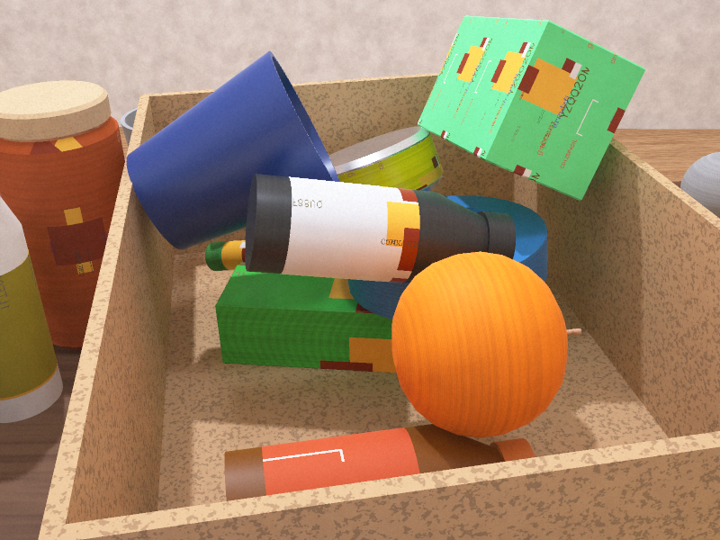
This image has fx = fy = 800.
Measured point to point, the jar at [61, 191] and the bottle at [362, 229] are 17.8 cm apart.
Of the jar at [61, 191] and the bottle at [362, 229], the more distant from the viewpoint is the jar.
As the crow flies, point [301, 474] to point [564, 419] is 16.2 cm.
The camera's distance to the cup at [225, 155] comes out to 38.2 cm.
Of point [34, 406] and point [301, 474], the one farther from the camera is point [34, 406].
